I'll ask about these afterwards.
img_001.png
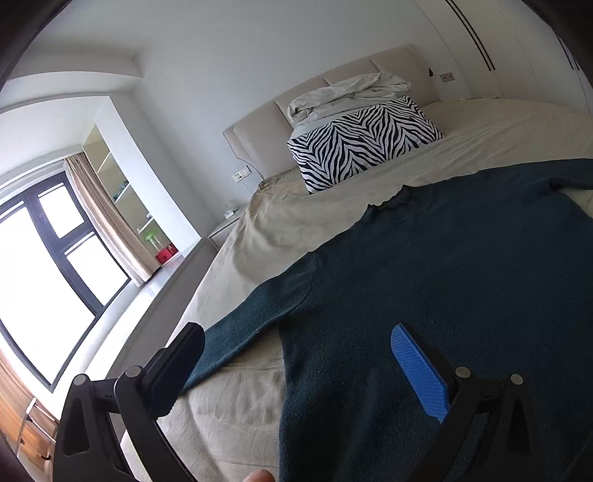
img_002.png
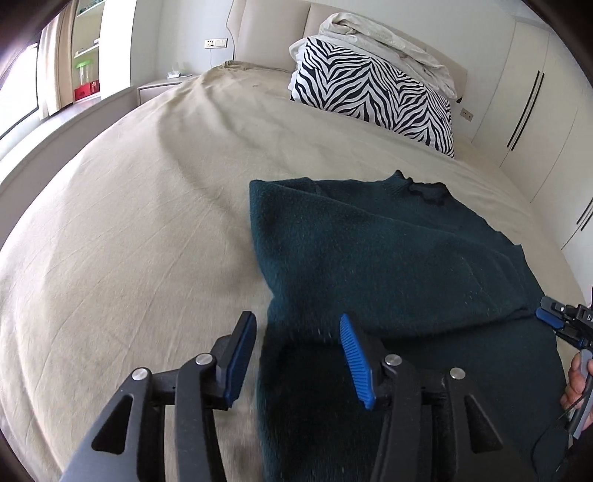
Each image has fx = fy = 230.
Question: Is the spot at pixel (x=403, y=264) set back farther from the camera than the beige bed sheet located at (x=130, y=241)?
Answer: yes

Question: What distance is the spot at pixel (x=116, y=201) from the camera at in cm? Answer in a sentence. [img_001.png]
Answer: I'd estimate 180 cm.

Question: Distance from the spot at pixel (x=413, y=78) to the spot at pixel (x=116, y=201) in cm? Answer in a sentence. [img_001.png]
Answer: It comes to 302 cm.

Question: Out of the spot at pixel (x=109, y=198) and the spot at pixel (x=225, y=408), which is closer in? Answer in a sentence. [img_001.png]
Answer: The spot at pixel (x=225, y=408) is nearer the lens.

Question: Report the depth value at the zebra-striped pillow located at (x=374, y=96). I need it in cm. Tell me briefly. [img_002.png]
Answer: Maybe 53 cm.

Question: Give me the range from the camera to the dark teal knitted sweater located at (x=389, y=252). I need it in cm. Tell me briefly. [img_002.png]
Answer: 18 cm.

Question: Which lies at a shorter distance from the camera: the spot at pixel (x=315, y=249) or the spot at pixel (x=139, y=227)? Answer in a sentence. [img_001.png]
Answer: The spot at pixel (x=315, y=249) is nearer.

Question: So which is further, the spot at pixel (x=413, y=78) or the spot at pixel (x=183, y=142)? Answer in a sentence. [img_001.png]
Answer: The spot at pixel (x=183, y=142) lies farther out.

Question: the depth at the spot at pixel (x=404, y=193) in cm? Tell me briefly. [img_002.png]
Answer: Depth: 27 cm.

